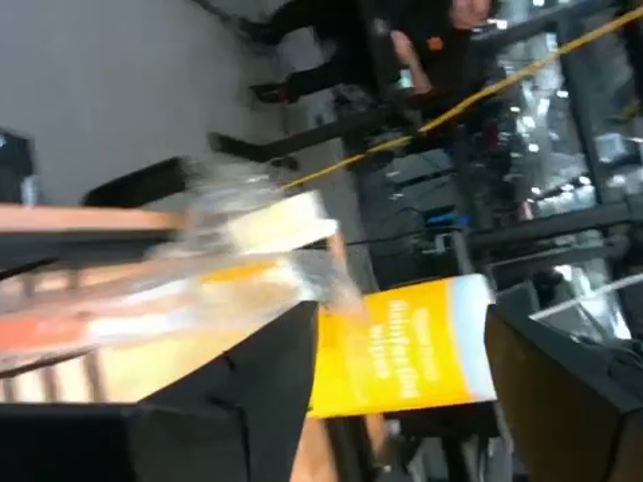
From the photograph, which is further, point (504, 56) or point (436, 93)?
point (504, 56)

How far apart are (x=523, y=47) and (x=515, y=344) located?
3.448 metres

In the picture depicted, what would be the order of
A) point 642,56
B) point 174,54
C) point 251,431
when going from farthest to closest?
point 642,56 > point 174,54 > point 251,431

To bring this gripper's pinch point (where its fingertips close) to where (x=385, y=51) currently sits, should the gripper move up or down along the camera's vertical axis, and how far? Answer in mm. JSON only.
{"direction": "up", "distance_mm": 780}

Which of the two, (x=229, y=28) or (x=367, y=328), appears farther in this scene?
(x=229, y=28)

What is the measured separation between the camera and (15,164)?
0.616 m

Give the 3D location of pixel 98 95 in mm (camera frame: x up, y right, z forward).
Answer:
(450, -686, 1404)

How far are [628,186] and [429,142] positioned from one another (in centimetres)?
146.4

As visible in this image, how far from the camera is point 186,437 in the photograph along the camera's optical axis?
4.5 centimetres

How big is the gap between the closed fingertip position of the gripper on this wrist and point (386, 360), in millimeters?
255

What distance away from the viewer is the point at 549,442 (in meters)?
0.072

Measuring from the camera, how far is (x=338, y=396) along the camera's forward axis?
368mm

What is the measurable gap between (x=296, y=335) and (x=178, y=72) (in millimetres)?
1917

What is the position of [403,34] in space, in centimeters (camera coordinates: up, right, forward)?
(103.2, 41.4, 213.4)

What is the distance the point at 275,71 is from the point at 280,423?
2.758m

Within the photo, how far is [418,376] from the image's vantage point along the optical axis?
338mm

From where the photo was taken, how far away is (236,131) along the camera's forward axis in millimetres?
2065

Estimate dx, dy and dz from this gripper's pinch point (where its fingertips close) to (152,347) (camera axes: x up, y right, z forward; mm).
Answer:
(-52, -134, 195)

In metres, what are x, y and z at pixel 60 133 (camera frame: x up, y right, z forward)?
(0.296, -0.711, 1.254)

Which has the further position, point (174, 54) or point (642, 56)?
point (642, 56)

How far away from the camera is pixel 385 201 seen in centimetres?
346.2

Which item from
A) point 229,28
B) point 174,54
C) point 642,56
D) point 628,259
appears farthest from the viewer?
point 642,56

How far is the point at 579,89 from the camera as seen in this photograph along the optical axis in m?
2.907

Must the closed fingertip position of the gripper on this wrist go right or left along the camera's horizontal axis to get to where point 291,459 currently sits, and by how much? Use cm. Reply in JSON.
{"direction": "left", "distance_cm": 2.6}

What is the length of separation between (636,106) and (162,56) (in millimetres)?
2960

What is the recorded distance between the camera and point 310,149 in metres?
2.713

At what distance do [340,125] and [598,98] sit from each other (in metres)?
2.071
